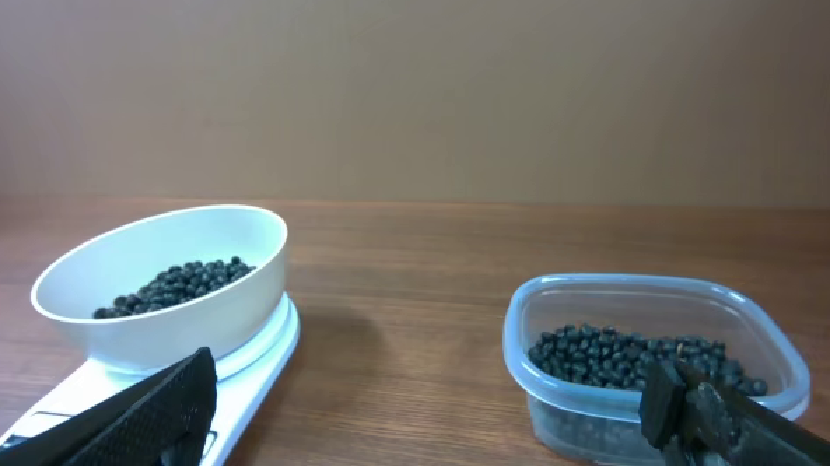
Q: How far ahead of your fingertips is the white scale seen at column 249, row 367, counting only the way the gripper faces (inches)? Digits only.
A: 7.2
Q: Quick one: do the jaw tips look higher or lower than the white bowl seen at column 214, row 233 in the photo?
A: lower
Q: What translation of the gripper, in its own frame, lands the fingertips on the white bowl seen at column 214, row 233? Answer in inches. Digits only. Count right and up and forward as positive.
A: [-8.1, -4.6, 11.6]
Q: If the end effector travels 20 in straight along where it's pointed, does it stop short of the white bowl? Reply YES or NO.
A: NO
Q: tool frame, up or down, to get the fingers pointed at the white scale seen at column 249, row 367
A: down
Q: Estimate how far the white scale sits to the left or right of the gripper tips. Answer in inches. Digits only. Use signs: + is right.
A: -5.5
